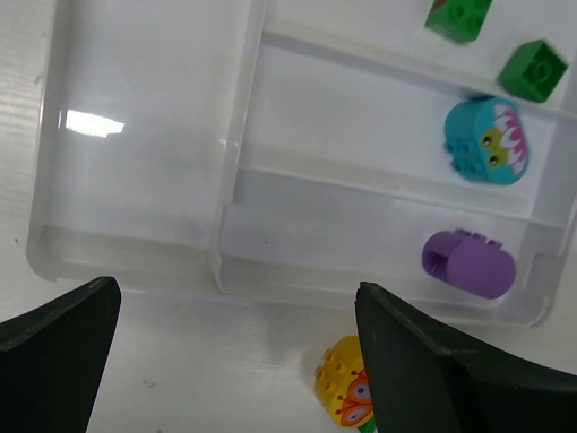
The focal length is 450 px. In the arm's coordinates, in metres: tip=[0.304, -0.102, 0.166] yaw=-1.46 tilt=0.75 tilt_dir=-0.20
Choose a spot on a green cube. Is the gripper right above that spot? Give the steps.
Green cube: pixel (461, 5)
Spot straight below the gripper: (178, 225)
Gap right in the picture ≈ 0.184 m
Gap up in the picture ≈ 0.147 m
Picture right, in the arm's axes = (cos(yaw), sin(yaw)) = (cos(-1.46), sin(-1.46)) = (0.111, -0.994)
Picture up, in the arm's axes = (-sin(yaw), cos(yaw)) = (0.994, 0.111)
Move = gap right × picture right + gap up × picture up = 0.184 × (0.111, -0.994) + 0.147 × (0.994, 0.111) = (0.167, -0.167) m
Target = tip + move = (0.304, -0.102) + (0.167, -0.167) = (0.471, -0.269) m
Distance to move = √(0.167² + (-0.167)²) = 0.236 m
Lined up (within 0.02 m)? 0.236 ≥ 0.02, so no
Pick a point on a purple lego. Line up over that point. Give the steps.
Purple lego: pixel (463, 259)
Spot straight below the gripper: (178, 225)
Gap right in the picture ≈ 0.199 m
Gap up in the picture ≈ -0.025 m
Picture right, in the arm's axes = (cos(yaw), sin(yaw)) = (cos(-1.46), sin(-1.46)) = (0.111, -0.994)
Picture up, in the arm's axes = (-sin(yaw), cos(yaw)) = (0.994, 0.111)
Move = gap right × picture right + gap up × picture up = 0.199 × (0.111, -0.994) + (-0.025) × (0.994, 0.111) = (-0.003, -0.201) m
Target = tip + move = (0.304, -0.102) + (-0.003, -0.201) = (0.301, -0.303) m
Distance to move = √((-0.003)² + (-0.201)²) = 0.201 m
Already lined up (within 0.02 m)? 0.201 ≥ 0.02, so no
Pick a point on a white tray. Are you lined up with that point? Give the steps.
White tray: pixel (275, 101)
Spot straight below the gripper: (178, 225)
Gap right in the picture ≈ 0.065 m
Gap up in the picture ≈ 0.082 m
Picture right, in the arm's axes = (cos(yaw), sin(yaw)) = (cos(-1.46), sin(-1.46)) = (0.111, -0.994)
Picture up, in the arm's axes = (-sin(yaw), cos(yaw)) = (0.994, 0.111)
Move = gap right × picture right + gap up × picture up = 0.065 × (0.111, -0.994) + 0.082 × (0.994, 0.111) = (0.089, -0.056) m
Target = tip + move = (0.304, -0.102) + (0.089, -0.056) = (0.393, -0.158) m
Distance to move = √(0.089² + (-0.056)²) = 0.105 m
Lined up (within 0.02 m)? 0.105 ≥ 0.02, so no
